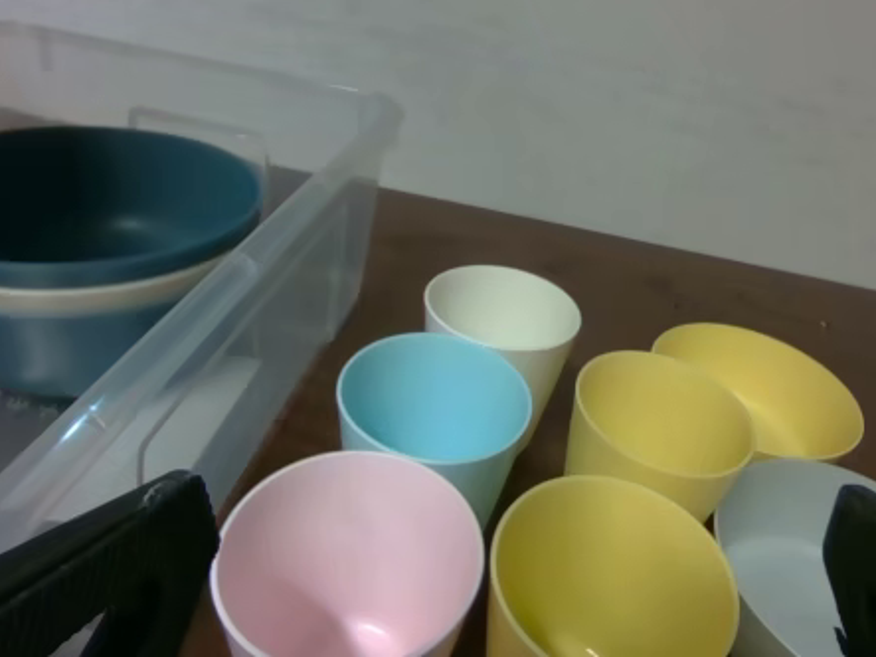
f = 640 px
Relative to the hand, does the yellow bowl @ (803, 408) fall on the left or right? Right, I think.
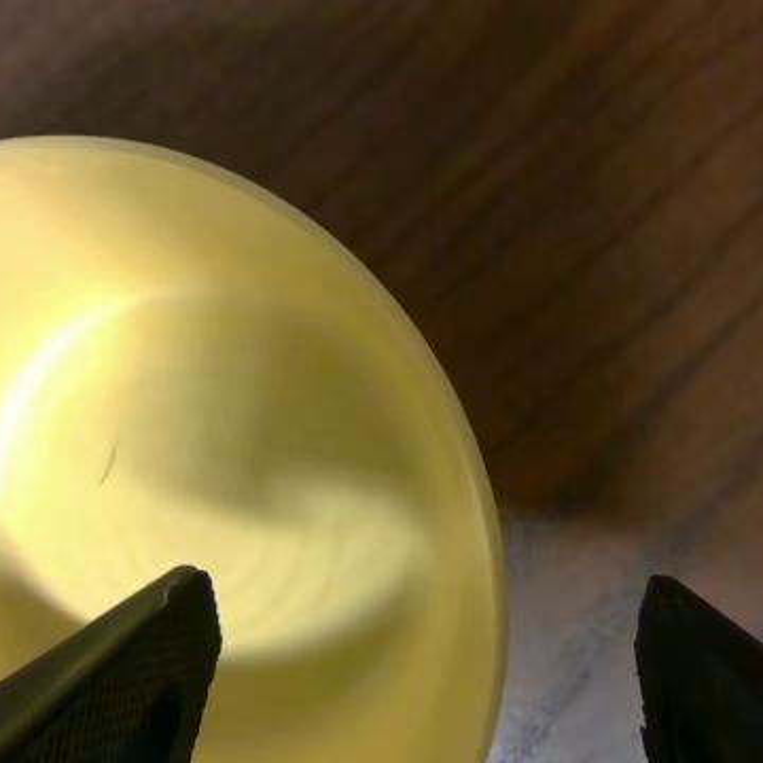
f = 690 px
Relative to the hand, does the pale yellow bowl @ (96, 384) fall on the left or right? Left, I think.
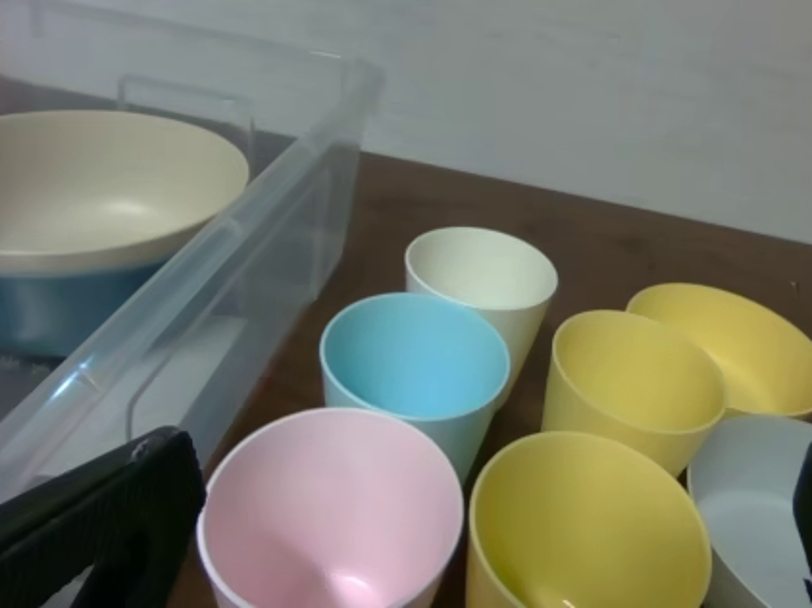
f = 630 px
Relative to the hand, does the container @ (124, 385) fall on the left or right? Left, I think.
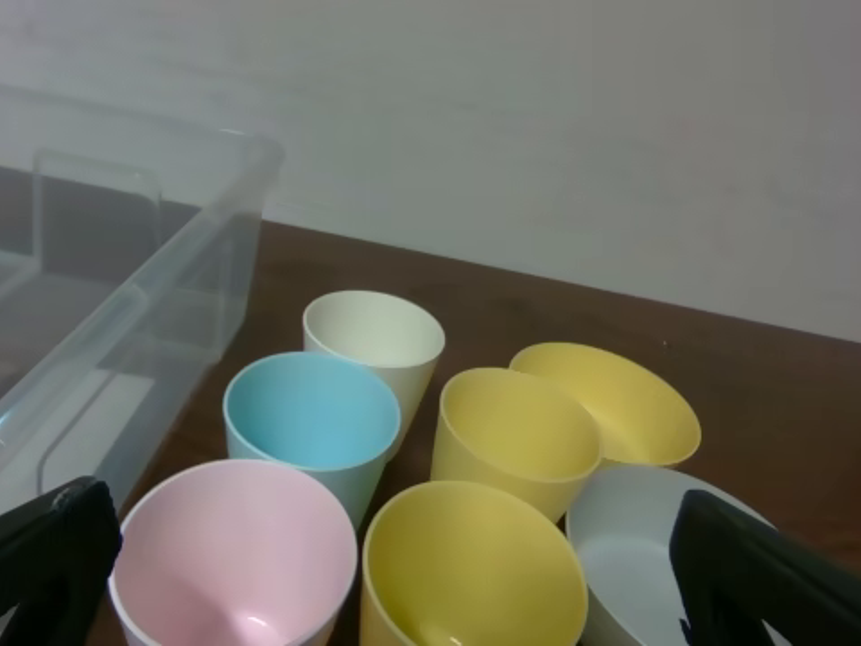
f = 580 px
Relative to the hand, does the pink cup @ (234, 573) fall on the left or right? Left, I think.
